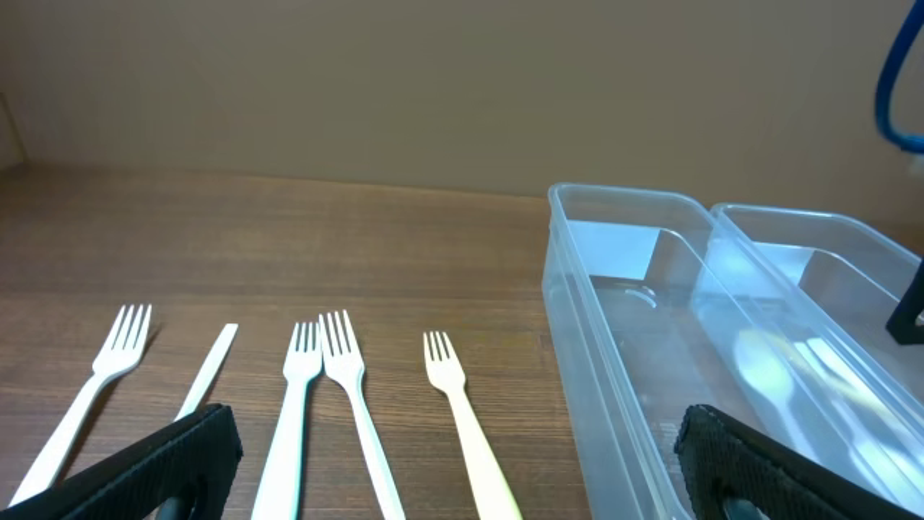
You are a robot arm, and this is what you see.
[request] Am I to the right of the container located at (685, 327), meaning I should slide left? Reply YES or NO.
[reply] NO
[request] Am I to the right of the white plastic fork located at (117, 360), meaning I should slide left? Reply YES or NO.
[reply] YES
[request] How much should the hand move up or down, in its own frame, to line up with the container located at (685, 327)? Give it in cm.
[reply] down: 16.1 centimeters
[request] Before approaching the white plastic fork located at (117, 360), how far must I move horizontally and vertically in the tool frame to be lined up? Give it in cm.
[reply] left: 24.0 centimeters, down: 13.2 centimeters
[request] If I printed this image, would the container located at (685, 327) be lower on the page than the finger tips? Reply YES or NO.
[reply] NO
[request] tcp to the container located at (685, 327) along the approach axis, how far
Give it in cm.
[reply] 27.3 centimeters
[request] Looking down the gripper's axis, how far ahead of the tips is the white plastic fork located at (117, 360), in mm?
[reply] 188 millimeters
